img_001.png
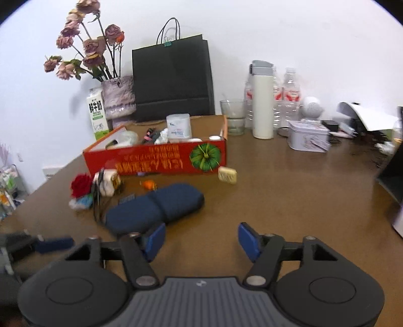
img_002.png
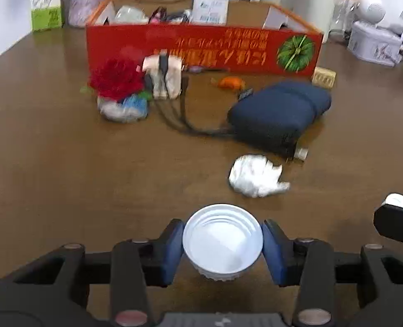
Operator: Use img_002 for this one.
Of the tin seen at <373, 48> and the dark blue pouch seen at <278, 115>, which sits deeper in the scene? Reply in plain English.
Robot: The tin, by depth.
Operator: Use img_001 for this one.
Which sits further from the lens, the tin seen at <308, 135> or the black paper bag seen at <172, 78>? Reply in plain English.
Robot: The black paper bag sits farther back.
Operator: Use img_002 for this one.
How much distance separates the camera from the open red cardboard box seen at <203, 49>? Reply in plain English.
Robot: That's 0.393 m.
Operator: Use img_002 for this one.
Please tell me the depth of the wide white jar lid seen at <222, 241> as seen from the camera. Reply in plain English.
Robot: I'd estimate 0.134 m.
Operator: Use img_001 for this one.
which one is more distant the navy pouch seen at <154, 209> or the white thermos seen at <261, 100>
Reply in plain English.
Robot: The white thermos is the more distant one.
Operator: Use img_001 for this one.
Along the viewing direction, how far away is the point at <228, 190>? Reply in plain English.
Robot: Roughly 0.318 m.
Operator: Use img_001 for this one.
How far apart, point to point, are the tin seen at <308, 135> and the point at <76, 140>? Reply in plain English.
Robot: Just about 1.035 m.
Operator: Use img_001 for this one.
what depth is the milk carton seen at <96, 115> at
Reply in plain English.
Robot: I'd say 0.620 m.
